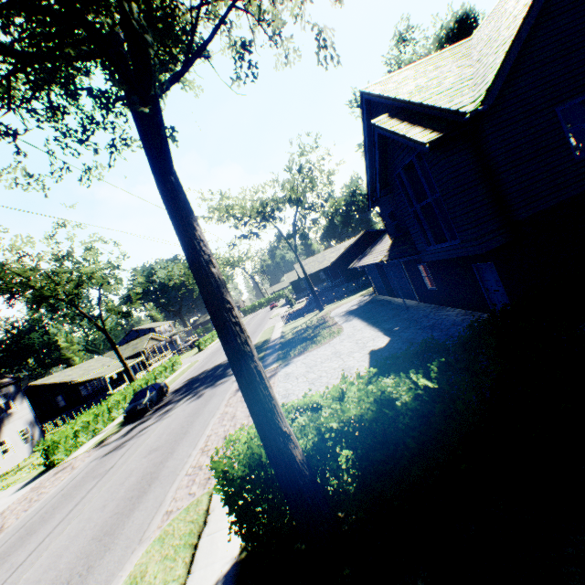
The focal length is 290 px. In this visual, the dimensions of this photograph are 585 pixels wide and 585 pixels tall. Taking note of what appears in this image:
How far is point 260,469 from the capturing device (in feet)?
17.5

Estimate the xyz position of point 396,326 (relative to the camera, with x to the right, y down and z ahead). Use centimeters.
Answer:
(572, 189, 1612)

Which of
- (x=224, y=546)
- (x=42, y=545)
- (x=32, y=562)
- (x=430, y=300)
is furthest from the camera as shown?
(x=430, y=300)

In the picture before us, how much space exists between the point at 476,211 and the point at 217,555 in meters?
11.3

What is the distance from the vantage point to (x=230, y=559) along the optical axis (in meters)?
5.91

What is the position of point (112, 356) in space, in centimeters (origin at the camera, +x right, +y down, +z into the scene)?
(-3285, 1162, 5350)

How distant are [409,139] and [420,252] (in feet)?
17.8

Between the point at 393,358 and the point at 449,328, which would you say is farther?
the point at 449,328

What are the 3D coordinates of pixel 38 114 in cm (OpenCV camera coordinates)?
(-631, -443, 728)

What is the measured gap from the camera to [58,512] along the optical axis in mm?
12039

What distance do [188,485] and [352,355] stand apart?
8.89 metres

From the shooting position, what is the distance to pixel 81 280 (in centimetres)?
3297

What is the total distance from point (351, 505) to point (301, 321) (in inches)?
1102

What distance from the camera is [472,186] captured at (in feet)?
30.0

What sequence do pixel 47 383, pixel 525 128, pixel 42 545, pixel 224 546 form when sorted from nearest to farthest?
pixel 224 546 → pixel 525 128 → pixel 42 545 → pixel 47 383

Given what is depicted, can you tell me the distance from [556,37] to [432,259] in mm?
7329

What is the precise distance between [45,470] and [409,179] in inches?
1120

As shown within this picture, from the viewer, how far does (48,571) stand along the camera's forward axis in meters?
8.39

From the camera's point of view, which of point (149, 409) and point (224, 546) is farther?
point (149, 409)

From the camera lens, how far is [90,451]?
19109mm

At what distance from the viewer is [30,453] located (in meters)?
27.4

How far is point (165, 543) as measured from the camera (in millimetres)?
7230

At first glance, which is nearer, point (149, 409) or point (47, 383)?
point (149, 409)
